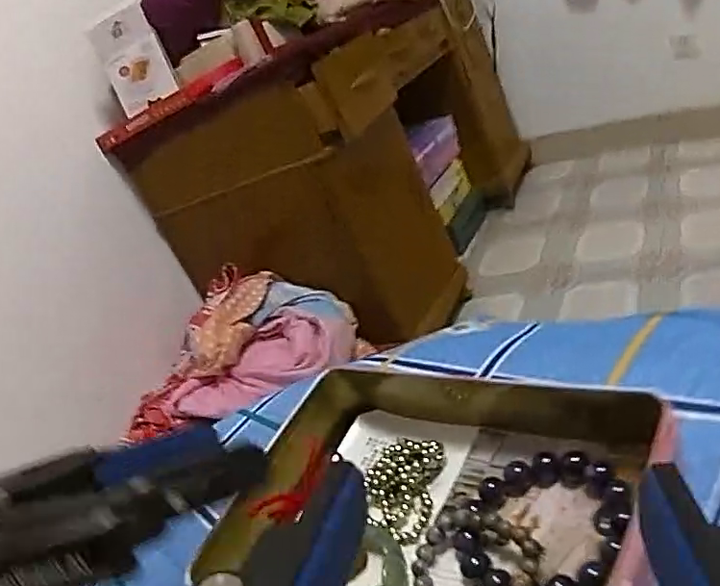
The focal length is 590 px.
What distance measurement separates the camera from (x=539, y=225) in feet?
5.831

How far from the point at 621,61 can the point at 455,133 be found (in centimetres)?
72.0

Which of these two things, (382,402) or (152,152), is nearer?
(382,402)

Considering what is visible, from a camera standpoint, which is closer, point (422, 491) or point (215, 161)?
point (422, 491)

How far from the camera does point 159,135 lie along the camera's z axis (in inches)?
50.32

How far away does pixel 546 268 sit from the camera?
1.558 m

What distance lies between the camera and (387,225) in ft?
4.281

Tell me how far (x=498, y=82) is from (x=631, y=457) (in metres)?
1.952

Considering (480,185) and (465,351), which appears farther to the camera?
(480,185)

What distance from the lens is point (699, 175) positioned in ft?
5.272

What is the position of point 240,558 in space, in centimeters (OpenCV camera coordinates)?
(-6.8, 13.6, 28.4)

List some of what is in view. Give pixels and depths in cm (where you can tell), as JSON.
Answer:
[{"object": "wooden desk", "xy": [318, 188], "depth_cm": 118.7}, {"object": "dark bead bracelet", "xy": [558, 515]}, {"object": "grey-brown bead bracelet", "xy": [458, 568]}, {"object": "gold bead chain", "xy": [405, 467]}, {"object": "open pink tin", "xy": [501, 399], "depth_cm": 27.5}]

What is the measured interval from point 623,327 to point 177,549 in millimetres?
313

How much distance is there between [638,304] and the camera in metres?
1.261

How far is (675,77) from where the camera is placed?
174.8 centimetres

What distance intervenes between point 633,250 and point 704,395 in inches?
52.44

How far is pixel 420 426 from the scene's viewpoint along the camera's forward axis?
1.079 ft

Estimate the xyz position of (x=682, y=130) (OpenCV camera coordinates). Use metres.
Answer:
(1.126, -0.606, 1.827)
